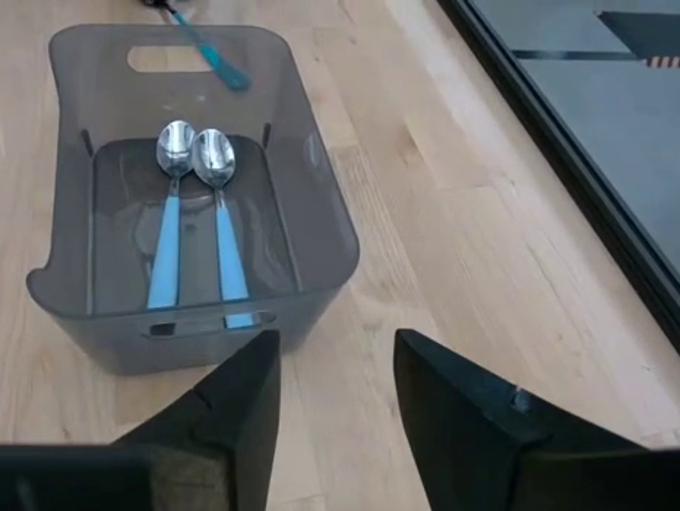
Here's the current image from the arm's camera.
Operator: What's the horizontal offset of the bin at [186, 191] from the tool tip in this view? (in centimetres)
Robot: The lateral offset of the bin at [186, 191] from the gripper fingertips is 8.2 centimetres to the left.
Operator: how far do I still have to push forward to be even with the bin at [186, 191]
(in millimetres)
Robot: The axial distance from the jaws to the bin at [186, 191] is 221 millimetres.
